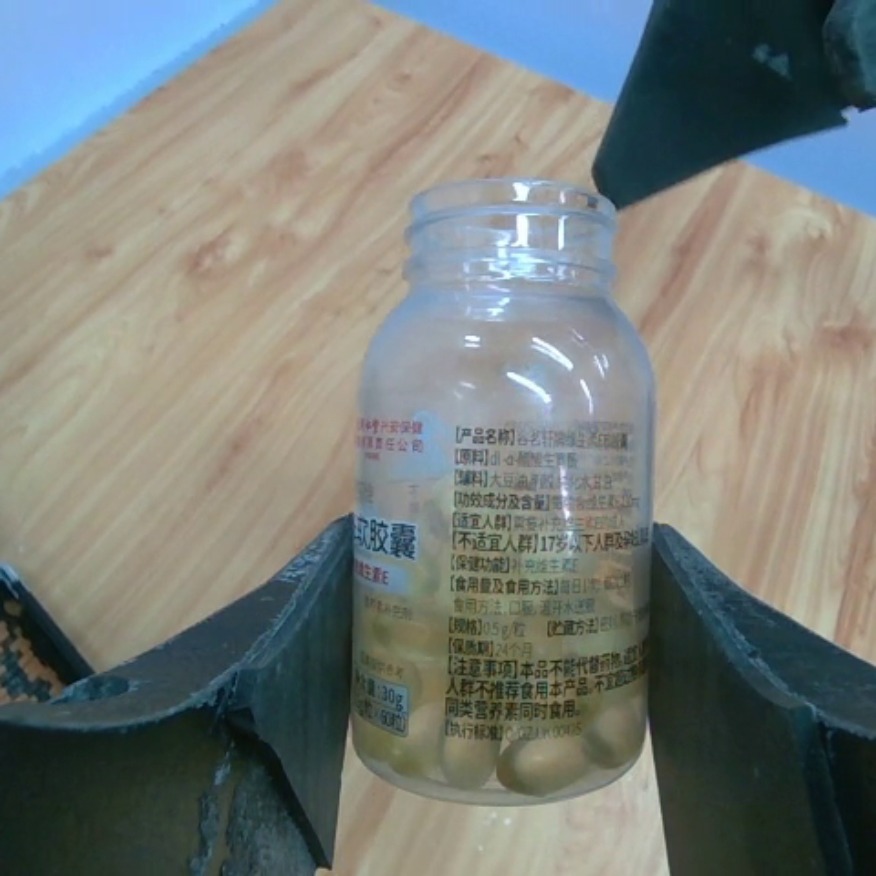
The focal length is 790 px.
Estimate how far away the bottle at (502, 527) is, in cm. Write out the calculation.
True size ≈ 9.1 cm
Opposite edges: (498, 804), (508, 180)
Size in the image = √((508 − 498)² + (804 − 180)²) = 624 px
Depth = focal length × true size / size in the image = 790 × 9.1 / 624 = 11.5 cm
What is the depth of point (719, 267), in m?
0.636
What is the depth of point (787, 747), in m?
0.073
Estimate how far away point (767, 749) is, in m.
0.078
